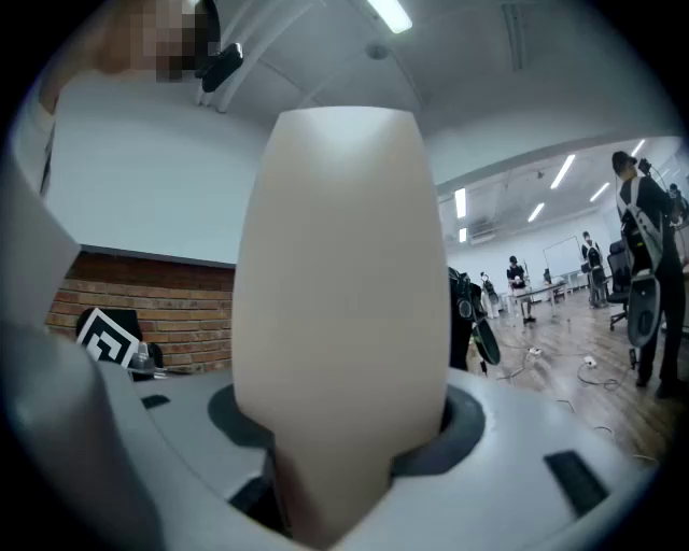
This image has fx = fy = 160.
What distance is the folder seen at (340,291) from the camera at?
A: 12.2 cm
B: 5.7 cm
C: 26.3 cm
B: 5.7 cm
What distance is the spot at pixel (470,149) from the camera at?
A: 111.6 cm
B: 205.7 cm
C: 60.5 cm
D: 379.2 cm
A: 111.6 cm
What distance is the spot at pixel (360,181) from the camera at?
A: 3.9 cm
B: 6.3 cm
B: 6.3 cm
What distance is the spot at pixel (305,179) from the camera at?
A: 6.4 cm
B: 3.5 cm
A: 6.4 cm
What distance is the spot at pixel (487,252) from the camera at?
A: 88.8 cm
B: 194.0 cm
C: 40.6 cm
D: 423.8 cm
D: 423.8 cm
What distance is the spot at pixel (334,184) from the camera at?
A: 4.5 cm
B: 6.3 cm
B: 6.3 cm
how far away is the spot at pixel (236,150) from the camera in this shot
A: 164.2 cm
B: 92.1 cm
B: 92.1 cm
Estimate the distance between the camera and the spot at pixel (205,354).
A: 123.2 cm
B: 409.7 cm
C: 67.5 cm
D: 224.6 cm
C: 67.5 cm
